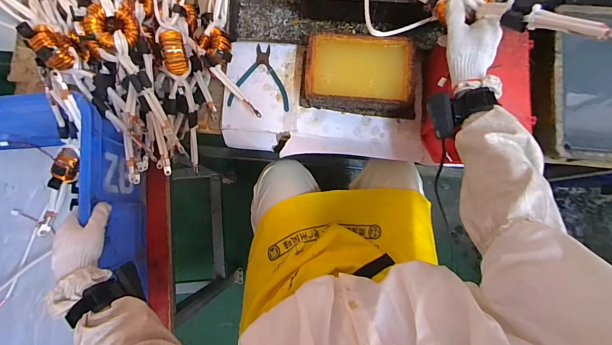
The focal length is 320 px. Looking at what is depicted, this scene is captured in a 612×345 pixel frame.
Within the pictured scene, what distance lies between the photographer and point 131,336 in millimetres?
411

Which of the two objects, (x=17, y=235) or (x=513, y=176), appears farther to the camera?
(x=17, y=235)

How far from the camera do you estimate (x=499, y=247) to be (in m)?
0.341

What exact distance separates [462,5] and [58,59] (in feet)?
2.220

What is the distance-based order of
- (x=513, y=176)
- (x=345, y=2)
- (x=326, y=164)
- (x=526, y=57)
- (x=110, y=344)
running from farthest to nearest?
(x=326, y=164), (x=345, y=2), (x=526, y=57), (x=110, y=344), (x=513, y=176)

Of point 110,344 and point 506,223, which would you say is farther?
point 110,344

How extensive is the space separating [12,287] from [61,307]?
385mm

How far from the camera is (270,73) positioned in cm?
66.2

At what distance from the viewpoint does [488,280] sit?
0.328 meters

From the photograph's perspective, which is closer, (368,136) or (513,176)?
(513,176)

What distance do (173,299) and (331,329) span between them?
1.703 ft

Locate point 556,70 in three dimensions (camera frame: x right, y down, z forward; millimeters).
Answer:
(473, -191, 594)

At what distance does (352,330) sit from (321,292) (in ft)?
0.205

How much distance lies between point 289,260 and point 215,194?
0.659m

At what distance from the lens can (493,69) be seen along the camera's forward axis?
0.547 m

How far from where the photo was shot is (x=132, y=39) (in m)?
0.546

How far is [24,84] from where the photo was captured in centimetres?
71.3

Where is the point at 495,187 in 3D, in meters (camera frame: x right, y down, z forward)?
(0.237, 0.019, 0.392)

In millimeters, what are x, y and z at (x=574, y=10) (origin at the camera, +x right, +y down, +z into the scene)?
(506, -304, 592)

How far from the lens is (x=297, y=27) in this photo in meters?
0.669

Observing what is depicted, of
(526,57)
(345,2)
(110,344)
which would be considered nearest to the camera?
(110,344)

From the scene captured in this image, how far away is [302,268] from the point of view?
22.59 inches

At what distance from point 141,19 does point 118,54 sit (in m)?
0.104
